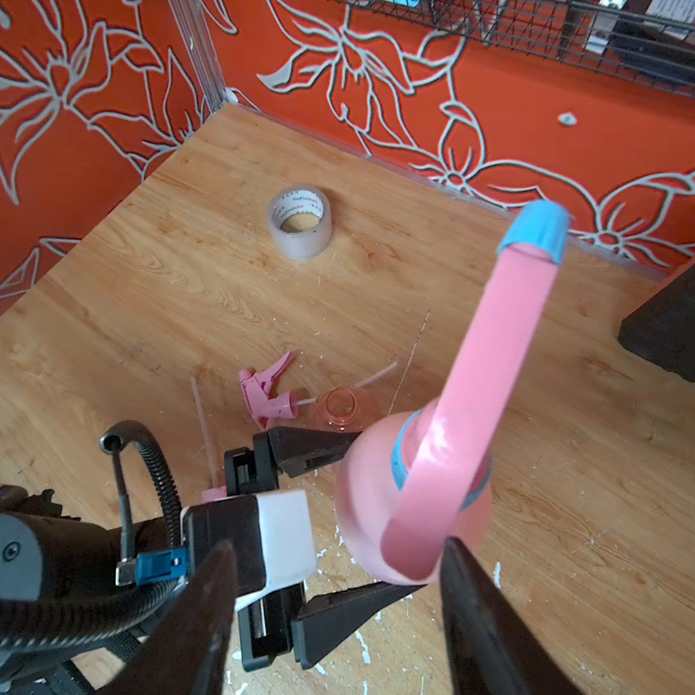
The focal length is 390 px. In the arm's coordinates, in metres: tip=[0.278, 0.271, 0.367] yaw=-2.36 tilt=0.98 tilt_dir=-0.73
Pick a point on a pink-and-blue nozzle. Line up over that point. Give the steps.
Pink-and-blue nozzle: pixel (488, 372)
Where the gripper would land: (368, 571)
Gap right in the picture: about 0.038 m
Gap up in the picture: about 0.038 m
Picture right, in the arm's axes = (cos(yaw), sin(yaw)) = (cos(-2.36), sin(-2.36)) = (-0.710, -0.704)
Picture up, in the arm's axes = (-sin(yaw), cos(yaw)) = (0.704, -0.710)
Move = gap right * picture right + gap up * picture up = 0.038 * (-0.710, -0.704) + 0.038 * (0.704, -0.710) = (0.000, -0.054) m
New position = tip + move = (0.278, 0.271) + (0.000, -0.054) = (0.278, 0.217) m
Length of the move = sqrt(0.000^2 + (-0.054)^2) = 0.054 m
Lined up to begin with (within 0.02 m)? 0.054 >= 0.02, so no
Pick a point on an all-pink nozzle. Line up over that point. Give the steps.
All-pink nozzle: pixel (268, 394)
Where the gripper would land: (368, 571)
Gap right in the picture: about -0.118 m
Gap up in the picture: about 0.176 m
Picture right, in the arm's axes = (cos(yaw), sin(yaw)) = (cos(-2.36), sin(-2.36)) = (-0.710, -0.704)
Picture up, in the arm's axes = (-sin(yaw), cos(yaw)) = (0.704, -0.710)
Move = gap right * picture right + gap up * picture up = -0.118 * (-0.710, -0.704) + 0.176 * (0.704, -0.710) = (0.208, -0.042) m
New position = tip + move = (0.278, 0.271) + (0.208, -0.042) = (0.486, 0.229) m
Length of the move = sqrt(0.208^2 + (-0.042)^2) = 0.212 m
Lined up to begin with (within 0.02 m)? 0.212 >= 0.02, so no
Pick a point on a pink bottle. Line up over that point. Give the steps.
Pink bottle: pixel (355, 511)
Where the gripper would land: (368, 571)
Gap right in the picture: about -0.002 m
Gap up in the picture: about 0.023 m
Picture right, in the arm's axes = (cos(yaw), sin(yaw)) = (cos(-2.36), sin(-2.36)) = (-0.710, -0.704)
Picture up, in the arm's axes = (-sin(yaw), cos(yaw)) = (0.704, -0.710)
Move = gap right * picture right + gap up * picture up = -0.002 * (-0.710, -0.704) + 0.023 * (0.704, -0.710) = (0.018, -0.015) m
New position = tip + move = (0.278, 0.271) + (0.018, -0.015) = (0.296, 0.256) m
Length of the move = sqrt(0.018^2 + (-0.015)^2) = 0.023 m
Lined up to begin with (within 0.02 m)? 0.023 >= 0.02, so no
